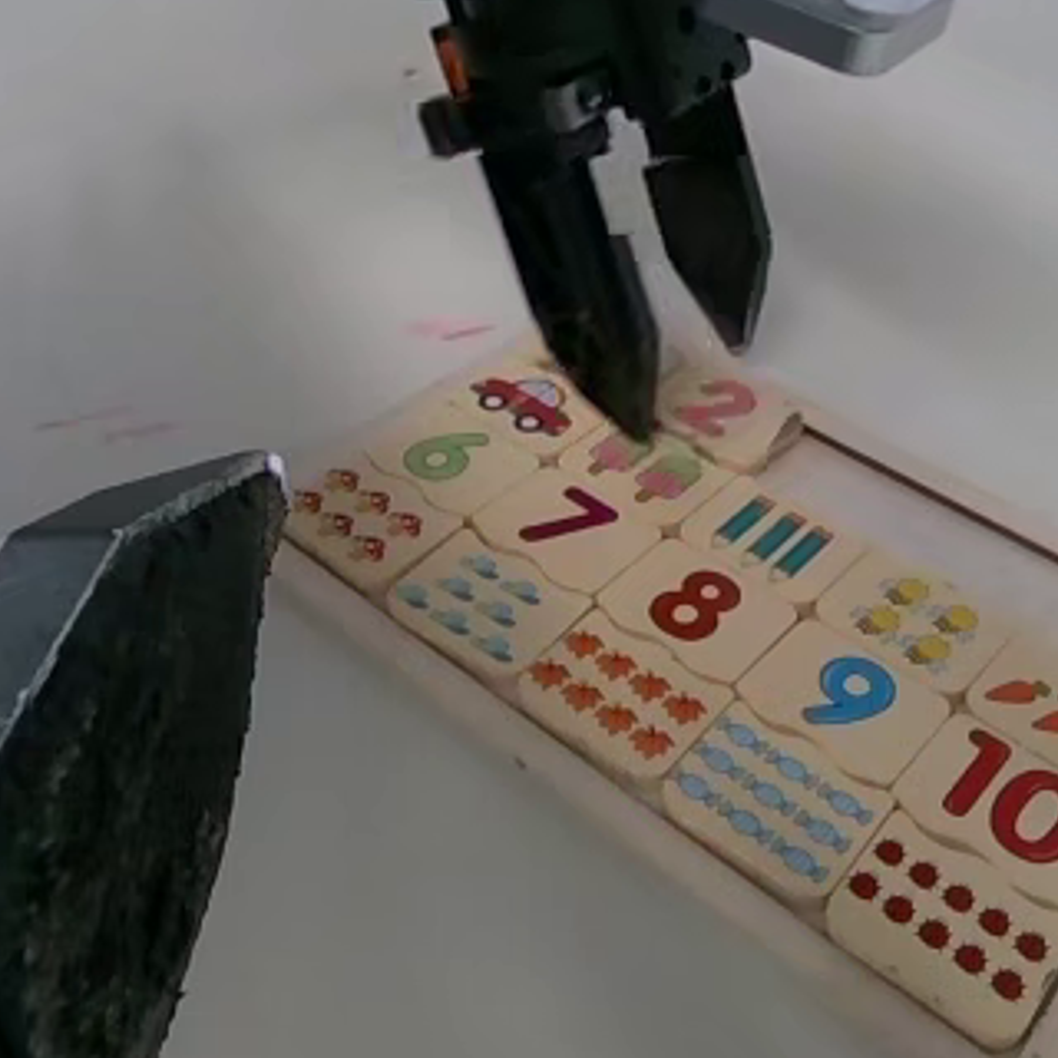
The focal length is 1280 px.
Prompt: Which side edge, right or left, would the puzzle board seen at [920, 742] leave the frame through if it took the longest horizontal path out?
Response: left

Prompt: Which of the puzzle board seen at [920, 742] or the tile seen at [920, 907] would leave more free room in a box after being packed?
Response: the tile

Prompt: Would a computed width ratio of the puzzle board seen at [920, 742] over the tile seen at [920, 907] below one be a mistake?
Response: yes

